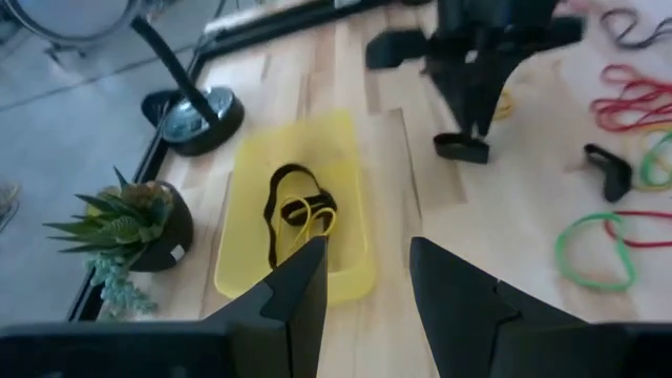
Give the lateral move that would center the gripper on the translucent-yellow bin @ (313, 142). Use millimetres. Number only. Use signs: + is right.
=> -40
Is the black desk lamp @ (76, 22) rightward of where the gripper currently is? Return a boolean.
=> False
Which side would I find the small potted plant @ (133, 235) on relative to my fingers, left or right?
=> left
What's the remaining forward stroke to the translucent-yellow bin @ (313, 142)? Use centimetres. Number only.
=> 28.6
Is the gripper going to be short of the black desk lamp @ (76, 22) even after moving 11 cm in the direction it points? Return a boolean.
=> True
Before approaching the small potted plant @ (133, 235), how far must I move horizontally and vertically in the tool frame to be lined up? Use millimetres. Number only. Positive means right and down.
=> [-195, 85]
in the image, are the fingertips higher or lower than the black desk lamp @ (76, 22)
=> Lower
